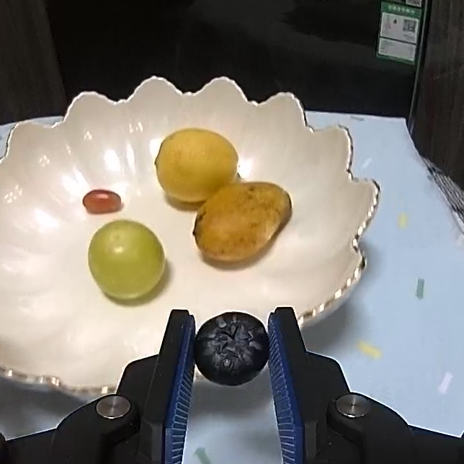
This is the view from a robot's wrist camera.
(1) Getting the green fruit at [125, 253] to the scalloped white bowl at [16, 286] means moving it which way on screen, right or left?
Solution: left
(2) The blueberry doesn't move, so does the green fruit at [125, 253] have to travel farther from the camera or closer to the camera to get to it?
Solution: closer
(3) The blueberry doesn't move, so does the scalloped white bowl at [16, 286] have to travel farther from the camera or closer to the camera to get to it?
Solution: closer
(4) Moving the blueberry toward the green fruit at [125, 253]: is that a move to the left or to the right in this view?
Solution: left
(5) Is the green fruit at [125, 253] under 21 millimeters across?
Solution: nope
